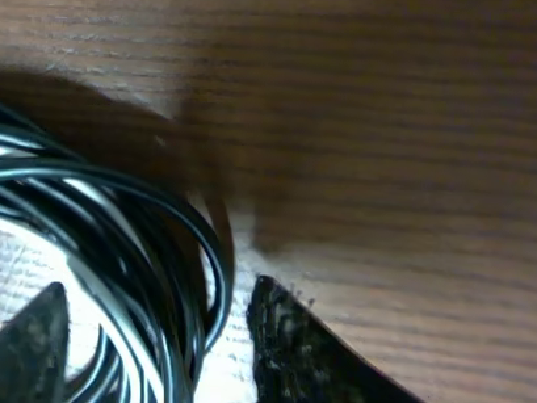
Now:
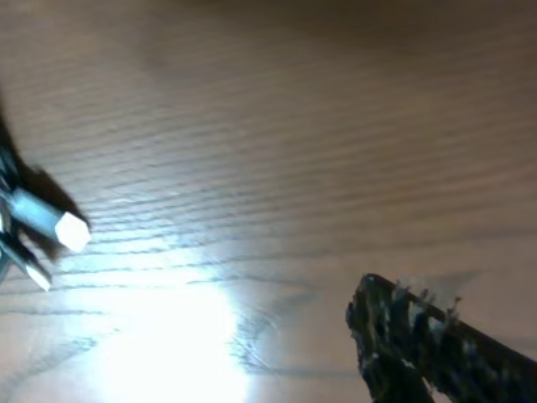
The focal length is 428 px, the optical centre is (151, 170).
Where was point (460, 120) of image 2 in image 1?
out of view
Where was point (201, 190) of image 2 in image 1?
[492, 340]
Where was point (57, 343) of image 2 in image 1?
out of view
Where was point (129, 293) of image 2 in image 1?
out of view
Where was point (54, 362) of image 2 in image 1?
out of view
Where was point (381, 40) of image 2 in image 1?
out of view
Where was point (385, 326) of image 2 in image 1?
on the gripper
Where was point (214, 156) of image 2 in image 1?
out of view
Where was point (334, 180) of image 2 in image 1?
out of view
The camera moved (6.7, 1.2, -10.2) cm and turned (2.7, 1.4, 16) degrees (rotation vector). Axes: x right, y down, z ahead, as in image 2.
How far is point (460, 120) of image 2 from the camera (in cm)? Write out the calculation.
Same point in image 1: out of view, so can't triangulate
Depth: about 18.9 cm
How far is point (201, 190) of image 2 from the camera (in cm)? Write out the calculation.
Same point in image 1: (492, 340)
Lens distortion: small
Without the rotation = (492, 340) rotated by (-2.7, -1.4, -16) degrees = (516, 260)
Parallax in x = 516 - 201 = 315 px
Pixels from centre = 516 - 151 = 365 px
Depth = (focal length * move right - pixels from centre * move ahead) / parallax = (428 * 6.7 - 365 * (-10.2)) / 315 = (2867.6 - (-3723)) / 315 = 6590.6 / 315 = 20.9 cm
